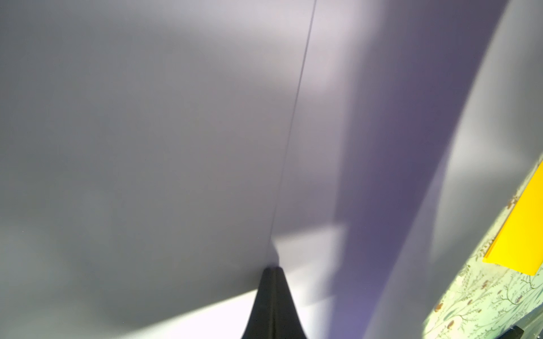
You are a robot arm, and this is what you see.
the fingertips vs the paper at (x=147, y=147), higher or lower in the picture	lower
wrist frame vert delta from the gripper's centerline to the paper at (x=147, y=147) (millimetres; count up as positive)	67
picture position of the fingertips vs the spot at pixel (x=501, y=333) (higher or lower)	higher
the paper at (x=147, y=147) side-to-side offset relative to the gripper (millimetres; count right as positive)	-38
